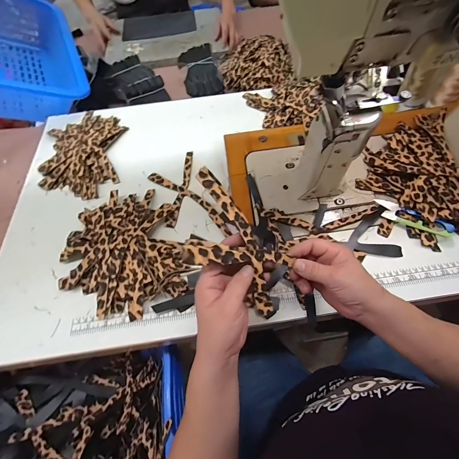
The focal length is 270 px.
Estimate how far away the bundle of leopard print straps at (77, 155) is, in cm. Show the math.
Edge pixels: (37, 169), (114, 169)
Real size ≈ 15.8 cm
Apparent size = 114 - 37 = 77 px
Depth = focal length × real size / apparent size = 270 × 15.8 / 77 = 55.4 cm
